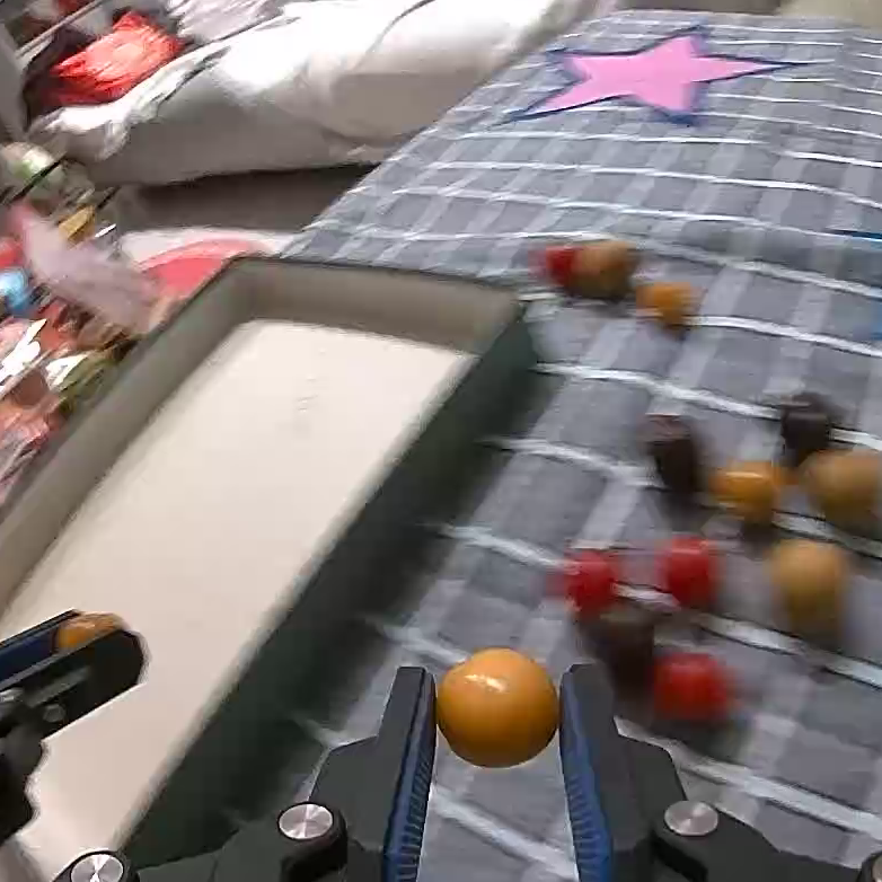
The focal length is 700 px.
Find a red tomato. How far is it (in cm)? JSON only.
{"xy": [688, 562], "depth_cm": 19.9}
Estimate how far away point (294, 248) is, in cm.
41.7
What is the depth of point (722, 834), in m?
0.071
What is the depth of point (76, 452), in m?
0.325
